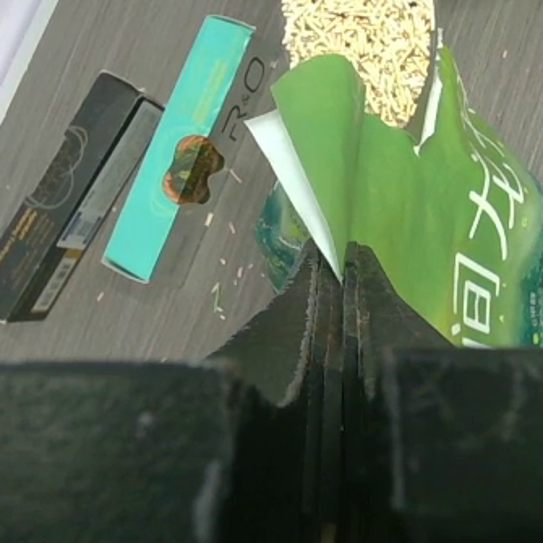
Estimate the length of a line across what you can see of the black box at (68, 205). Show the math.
Real size ≈ 5.1 cm
Endpoints: (37, 186), (99, 224)
Apparent size = √((99 − 37)² + (224 − 186)²) = 73 px
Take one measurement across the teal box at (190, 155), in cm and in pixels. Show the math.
Real size ≈ 18.7 cm
Endpoints: (137, 279), (247, 25)
Apparent size = √((247 − 137)² + (279 − 25)²) = 277 px
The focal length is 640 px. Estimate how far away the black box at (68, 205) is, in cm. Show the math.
Depth = focal length × real size ÷ apparent size = 640 × 5.1 ÷ 73 = 44.7 cm
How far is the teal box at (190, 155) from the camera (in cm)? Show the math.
Depth = focal length × real size ÷ apparent size = 640 × 18.7 ÷ 277 = 43.2 cm
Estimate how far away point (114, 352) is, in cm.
46.0
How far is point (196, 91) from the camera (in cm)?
43.7
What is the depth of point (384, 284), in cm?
11.3
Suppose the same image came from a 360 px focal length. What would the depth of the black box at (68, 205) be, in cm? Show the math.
Depth = focal length × real size ÷ apparent size = 360 × 5.1 ÷ 73 = 25.2 cm
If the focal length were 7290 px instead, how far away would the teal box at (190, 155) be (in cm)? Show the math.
Depth = focal length × real size ÷ apparent size = 7290 × 18.7 ÷ 277 = 492.1 cm
